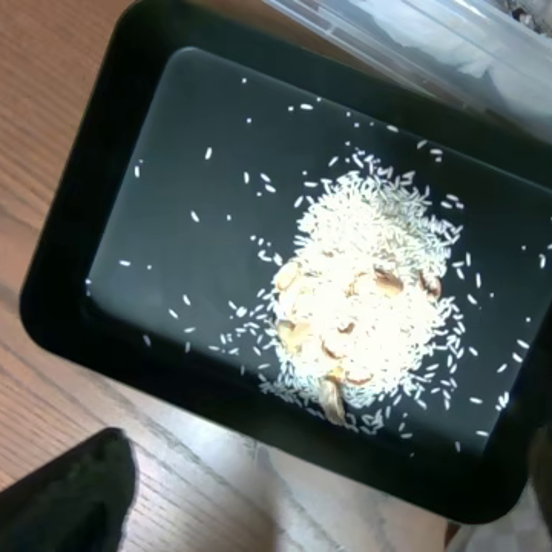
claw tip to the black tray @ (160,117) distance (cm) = 24
